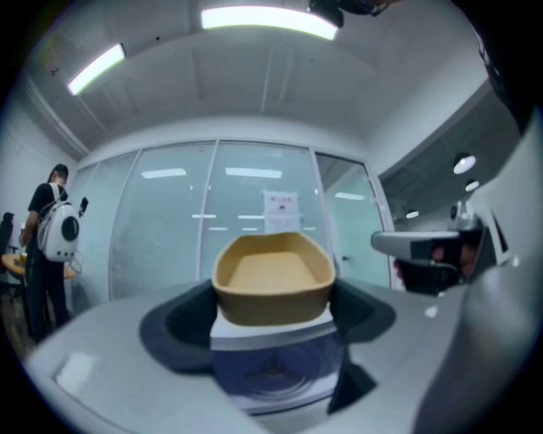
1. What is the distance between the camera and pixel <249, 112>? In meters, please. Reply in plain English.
It's 1.50 m away.
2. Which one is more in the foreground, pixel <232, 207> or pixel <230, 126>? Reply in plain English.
Pixel <232, 207> is closest.
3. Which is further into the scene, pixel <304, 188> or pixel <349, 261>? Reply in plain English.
Pixel <349, 261> is the more distant one.
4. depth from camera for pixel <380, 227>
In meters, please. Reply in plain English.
Its depth is about 1.33 m.
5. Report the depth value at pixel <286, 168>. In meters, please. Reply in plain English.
About 1.27 m from the camera.
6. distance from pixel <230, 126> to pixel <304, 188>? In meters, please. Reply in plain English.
Just about 1.21 m.
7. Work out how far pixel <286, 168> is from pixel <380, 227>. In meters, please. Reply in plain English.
Best guess: 1.37 m.
